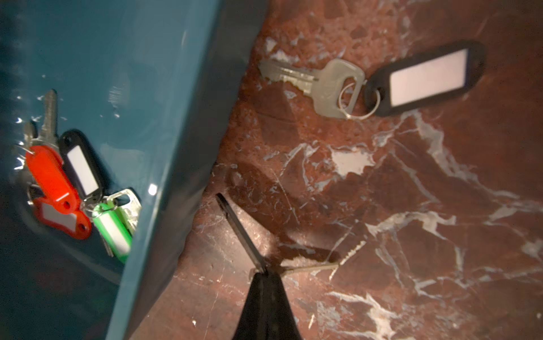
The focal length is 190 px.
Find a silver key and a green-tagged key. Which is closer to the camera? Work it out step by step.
Silver key: pixel (319, 83), depth ~ 9.6 cm
Green-tagged key: pixel (106, 220), depth ~ 13.3 cm
Compare the depths: 9.6 < 13.3
Closer: silver key
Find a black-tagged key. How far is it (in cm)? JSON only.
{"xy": [80, 167], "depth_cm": 12.9}
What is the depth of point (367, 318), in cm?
11.9
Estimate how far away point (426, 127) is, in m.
0.09
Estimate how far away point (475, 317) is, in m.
0.11
